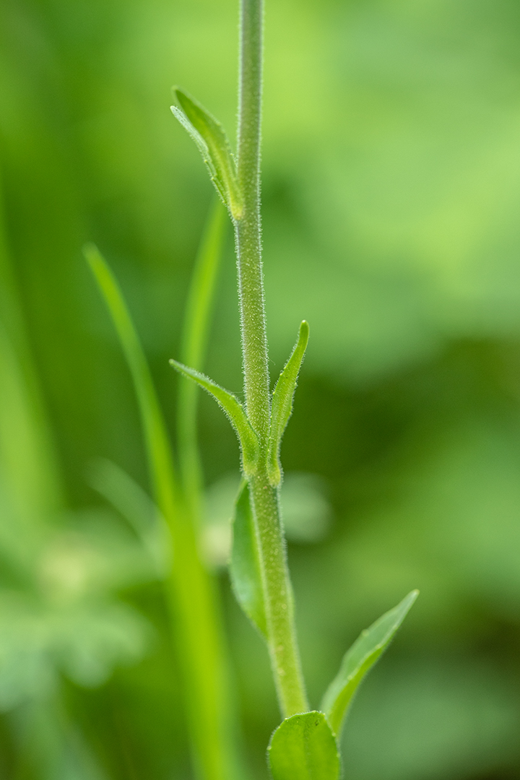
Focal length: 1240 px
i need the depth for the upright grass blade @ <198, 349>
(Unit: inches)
Around 7.0 in.
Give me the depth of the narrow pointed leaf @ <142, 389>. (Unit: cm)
Around 17.4 cm.
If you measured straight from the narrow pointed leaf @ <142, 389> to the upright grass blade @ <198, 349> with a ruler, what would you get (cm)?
Around 1.1 cm.
